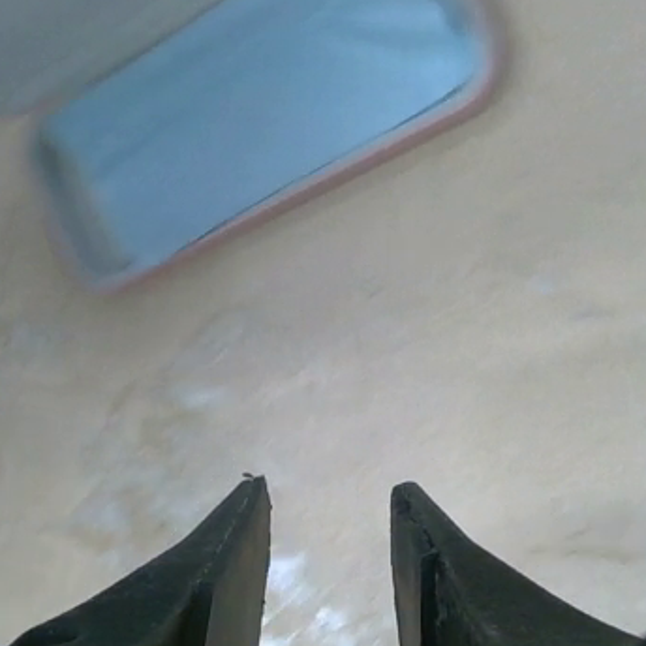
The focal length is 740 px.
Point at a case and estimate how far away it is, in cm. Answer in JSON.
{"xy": [205, 94], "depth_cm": 25.5}
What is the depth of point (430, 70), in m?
0.230
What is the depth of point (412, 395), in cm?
25.4
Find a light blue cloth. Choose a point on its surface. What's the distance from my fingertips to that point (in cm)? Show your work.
Where the fingertips would meet: at (331, 503), depth ≈ 15.0 cm
Light blue cloth: at (318, 59), depth ≈ 24.1 cm
Ahead = object depth − fingertip depth = 24.1 − 15.0 = 9.1 cm
Right of the fingertips ≈ -0.5 cm
Down from the fingertips ≈ -13.6 cm
Straight-line distance = √(ahead² + right² + down²) = √(9.1² + (-0.5)² + (-13.6)²) = 16.4 cm
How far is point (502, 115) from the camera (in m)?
0.234
